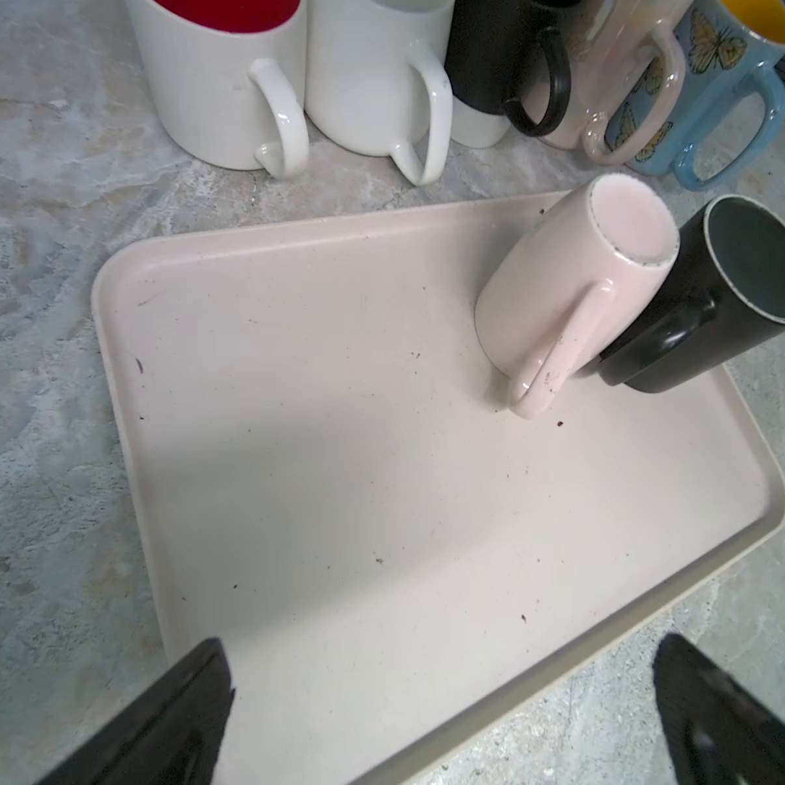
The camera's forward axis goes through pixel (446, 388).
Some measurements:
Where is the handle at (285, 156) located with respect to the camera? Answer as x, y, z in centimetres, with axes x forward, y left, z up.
(23.3, 8.2, 12.3)
